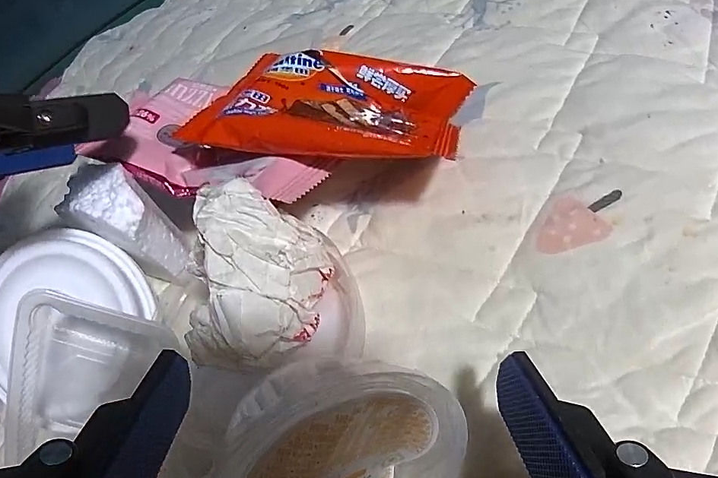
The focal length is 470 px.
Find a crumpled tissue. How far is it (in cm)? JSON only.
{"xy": [256, 276], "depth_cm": 13.8}
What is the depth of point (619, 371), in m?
0.118
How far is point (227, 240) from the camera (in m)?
0.141
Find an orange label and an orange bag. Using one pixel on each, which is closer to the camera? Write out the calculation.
Orange label: at (339, 471), depth ≈ 10.4 cm
Orange bag: at (331, 108), depth ≈ 18.3 cm
Compare the depths: 10.4 < 18.3
Closer: orange label
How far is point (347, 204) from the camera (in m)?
0.204
